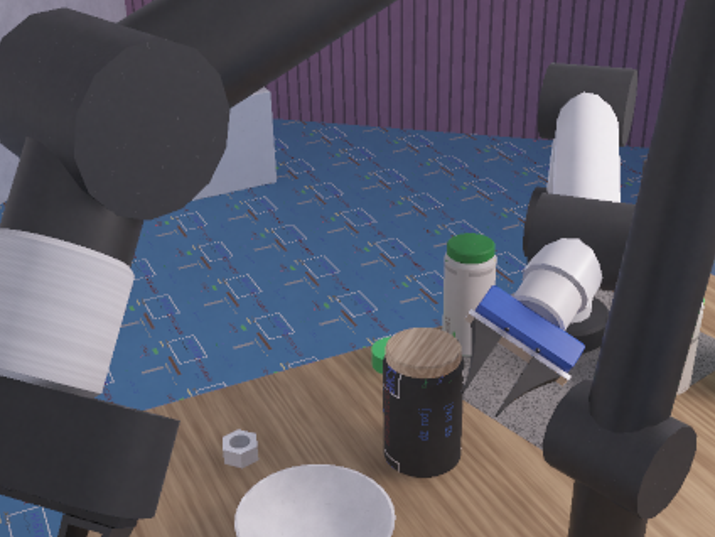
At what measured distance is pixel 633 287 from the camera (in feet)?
2.41

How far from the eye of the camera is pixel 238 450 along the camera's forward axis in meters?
1.07

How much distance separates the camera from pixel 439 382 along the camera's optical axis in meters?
0.99

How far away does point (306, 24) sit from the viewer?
0.47 m

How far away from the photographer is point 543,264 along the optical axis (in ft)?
3.13

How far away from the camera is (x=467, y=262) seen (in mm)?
1190

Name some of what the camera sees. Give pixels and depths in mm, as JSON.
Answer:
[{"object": "jar", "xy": [422, 402], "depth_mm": 1000}, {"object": "bowl", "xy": [314, 524], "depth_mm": 989}]

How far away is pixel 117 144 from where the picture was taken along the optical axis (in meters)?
0.42

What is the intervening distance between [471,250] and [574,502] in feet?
1.40

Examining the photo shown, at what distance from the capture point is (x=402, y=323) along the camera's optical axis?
285.1 centimetres

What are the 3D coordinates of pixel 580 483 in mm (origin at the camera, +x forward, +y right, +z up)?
(806, 183, -176)

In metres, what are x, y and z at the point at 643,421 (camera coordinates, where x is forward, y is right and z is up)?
(0.758, 0.218, -0.117)
